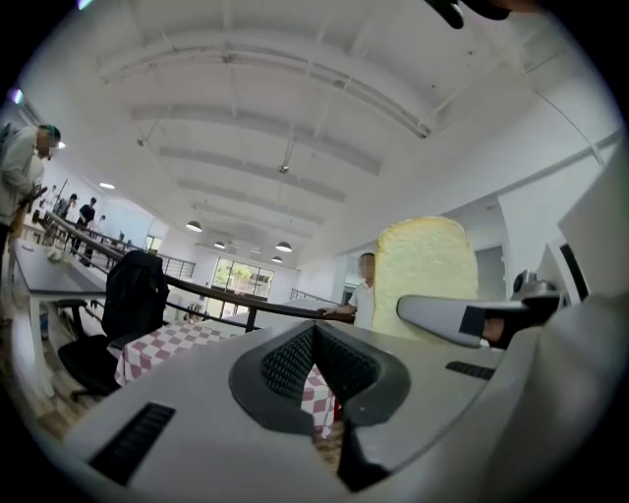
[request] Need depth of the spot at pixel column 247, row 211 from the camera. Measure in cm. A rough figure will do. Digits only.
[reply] 433
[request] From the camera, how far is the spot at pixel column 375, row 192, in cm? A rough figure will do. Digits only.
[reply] 233
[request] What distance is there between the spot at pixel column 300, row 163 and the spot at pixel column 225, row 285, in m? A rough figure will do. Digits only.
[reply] 4.97
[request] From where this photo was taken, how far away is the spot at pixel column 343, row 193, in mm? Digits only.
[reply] 3103
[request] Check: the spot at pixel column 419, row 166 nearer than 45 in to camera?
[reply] No
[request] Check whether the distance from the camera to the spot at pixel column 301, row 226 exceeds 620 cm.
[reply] No
